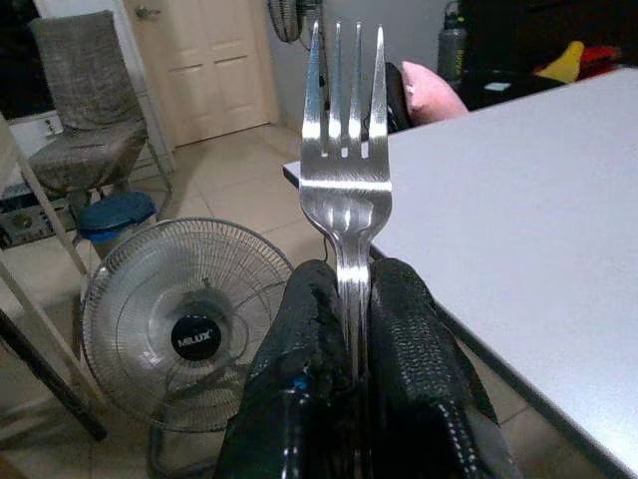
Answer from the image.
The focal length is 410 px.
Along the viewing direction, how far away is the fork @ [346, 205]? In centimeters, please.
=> Looks like 10.8 cm.
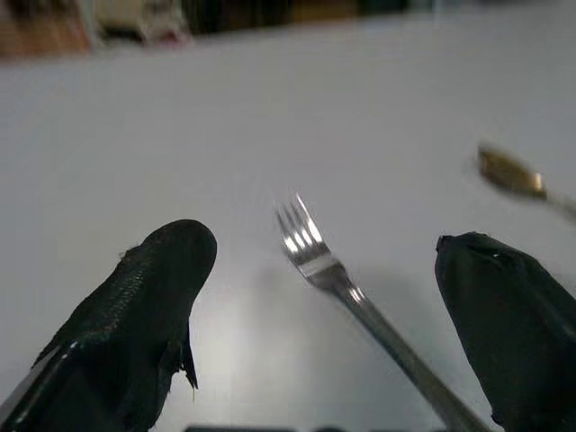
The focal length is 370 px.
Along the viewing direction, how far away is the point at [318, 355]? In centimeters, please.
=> Looks like 18.3 cm.
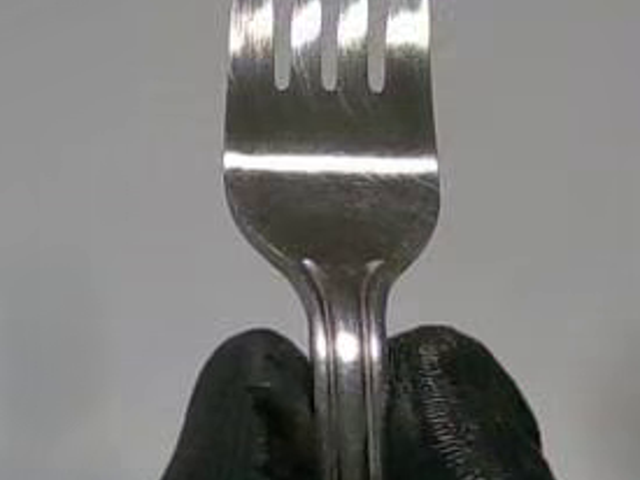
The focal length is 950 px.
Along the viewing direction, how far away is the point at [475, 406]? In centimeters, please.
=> Looks like 7.9 cm.
